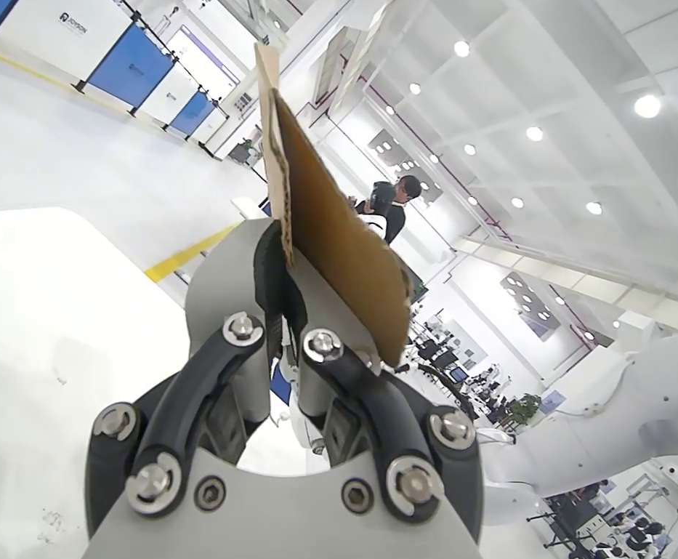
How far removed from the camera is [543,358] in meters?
7.290

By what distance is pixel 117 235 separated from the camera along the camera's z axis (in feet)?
6.579

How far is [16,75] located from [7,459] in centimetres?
364.0

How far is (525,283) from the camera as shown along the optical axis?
7.623 metres

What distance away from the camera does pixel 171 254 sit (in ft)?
8.147

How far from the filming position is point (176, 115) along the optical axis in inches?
217.59

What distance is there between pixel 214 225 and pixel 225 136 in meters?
4.005

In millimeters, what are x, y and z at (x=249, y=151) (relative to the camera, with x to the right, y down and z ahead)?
(-2123, -3085, 7988)

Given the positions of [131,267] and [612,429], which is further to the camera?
[131,267]

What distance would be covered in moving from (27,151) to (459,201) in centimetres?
780.1

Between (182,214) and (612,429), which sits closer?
(612,429)

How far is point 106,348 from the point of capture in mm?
391

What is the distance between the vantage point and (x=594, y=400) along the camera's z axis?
511 millimetres

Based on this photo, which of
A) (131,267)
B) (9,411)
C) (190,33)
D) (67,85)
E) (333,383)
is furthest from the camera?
(190,33)

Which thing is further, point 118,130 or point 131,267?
point 118,130

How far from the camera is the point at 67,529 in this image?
23.6 centimetres

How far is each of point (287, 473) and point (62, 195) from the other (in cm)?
215.7

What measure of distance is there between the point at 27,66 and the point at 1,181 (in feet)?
7.279

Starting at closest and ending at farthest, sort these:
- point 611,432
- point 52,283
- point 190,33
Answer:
point 52,283 → point 611,432 → point 190,33

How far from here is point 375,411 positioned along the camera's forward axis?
80 mm

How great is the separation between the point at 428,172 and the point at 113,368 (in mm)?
8320

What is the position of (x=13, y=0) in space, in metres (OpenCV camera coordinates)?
(-2.461, -2.140, 1.993)

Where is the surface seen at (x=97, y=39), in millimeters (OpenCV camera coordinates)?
(-2488, -2510, 3014)
